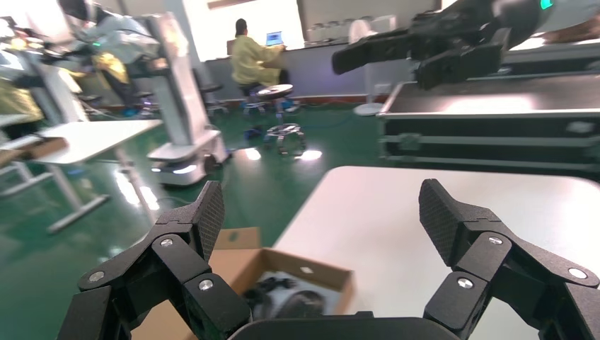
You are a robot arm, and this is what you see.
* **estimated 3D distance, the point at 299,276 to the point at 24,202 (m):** 3.78
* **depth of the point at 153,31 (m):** 2.15
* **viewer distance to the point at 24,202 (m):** 3.09
